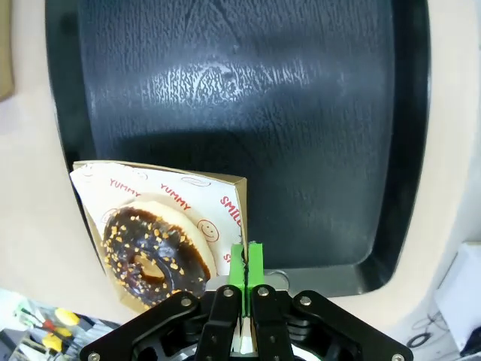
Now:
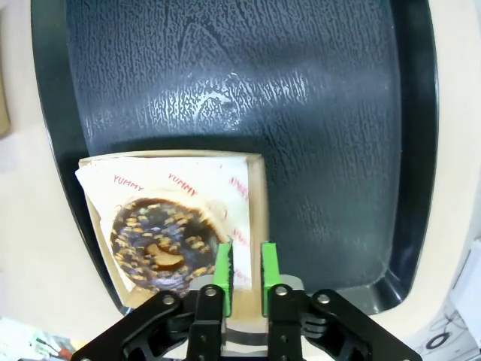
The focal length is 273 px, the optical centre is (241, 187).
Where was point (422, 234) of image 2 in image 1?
[408, 216]
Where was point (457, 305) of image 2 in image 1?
[440, 306]
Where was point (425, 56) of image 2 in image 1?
[419, 45]
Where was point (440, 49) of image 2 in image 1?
[436, 42]
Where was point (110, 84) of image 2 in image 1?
[116, 50]
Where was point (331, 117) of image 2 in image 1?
[325, 95]
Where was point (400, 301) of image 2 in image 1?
[383, 283]
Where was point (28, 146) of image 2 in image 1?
[31, 108]
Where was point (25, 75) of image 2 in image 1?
[33, 39]
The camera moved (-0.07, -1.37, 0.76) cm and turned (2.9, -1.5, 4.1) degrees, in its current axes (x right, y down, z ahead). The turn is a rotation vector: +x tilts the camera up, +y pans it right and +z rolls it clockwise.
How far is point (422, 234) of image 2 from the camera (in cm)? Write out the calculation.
In image 1: (408, 216)
Lens distortion: too large to triangulate
Depth by eye ≈ 18.4 cm
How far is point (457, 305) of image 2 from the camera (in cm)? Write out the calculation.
In image 1: (440, 306)
Lens distortion: too large to triangulate
Depth by eye ≈ 124.8 cm
